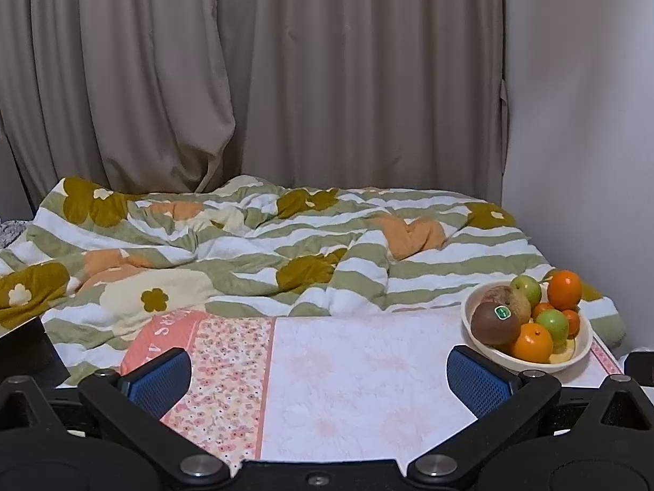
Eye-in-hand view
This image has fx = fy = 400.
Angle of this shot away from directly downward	63 degrees
